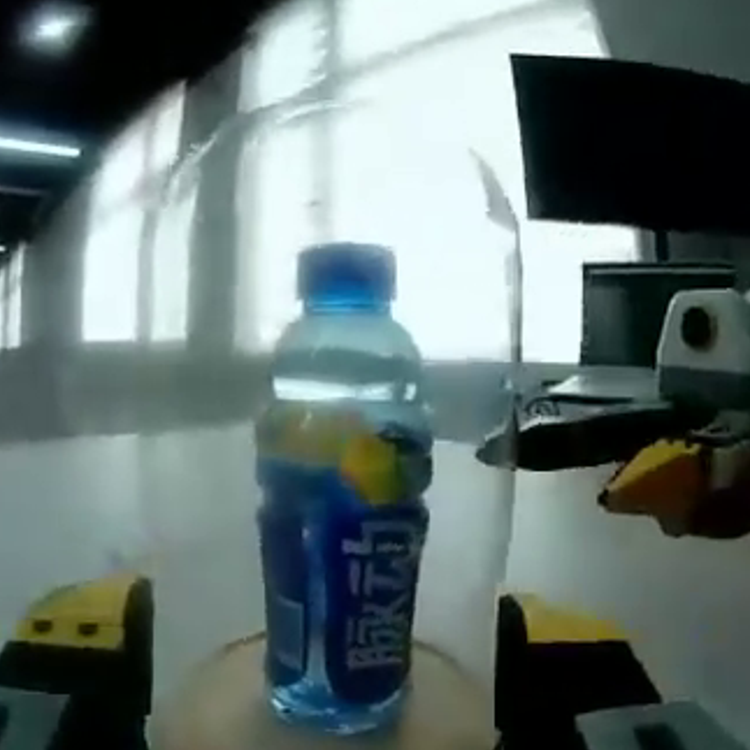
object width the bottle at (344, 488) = 6 centimeters.
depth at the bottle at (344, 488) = 16 centimeters.
